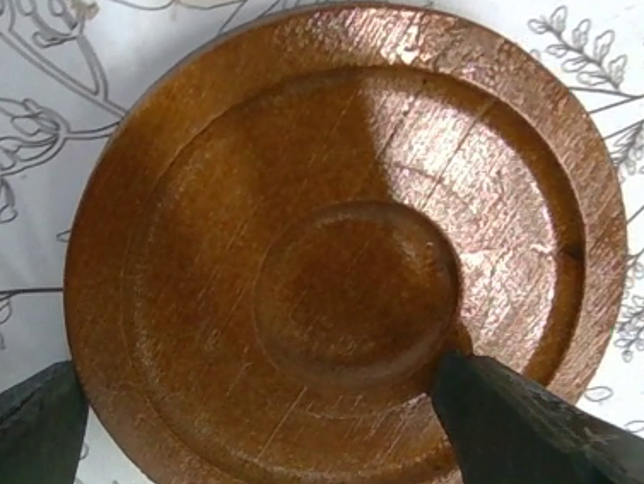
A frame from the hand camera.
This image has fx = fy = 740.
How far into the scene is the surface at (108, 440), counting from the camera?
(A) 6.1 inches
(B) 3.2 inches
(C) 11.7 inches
(A)
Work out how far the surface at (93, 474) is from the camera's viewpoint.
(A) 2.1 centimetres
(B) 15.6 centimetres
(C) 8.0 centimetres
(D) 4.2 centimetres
(B)
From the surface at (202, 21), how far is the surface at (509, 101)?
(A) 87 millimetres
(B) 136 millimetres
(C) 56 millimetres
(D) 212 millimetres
(C)
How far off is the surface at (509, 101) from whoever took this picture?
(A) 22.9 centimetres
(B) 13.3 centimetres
(B)
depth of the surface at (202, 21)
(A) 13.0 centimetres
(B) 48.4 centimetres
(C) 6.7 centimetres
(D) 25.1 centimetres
(A)
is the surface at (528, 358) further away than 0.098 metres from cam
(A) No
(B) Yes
(B)
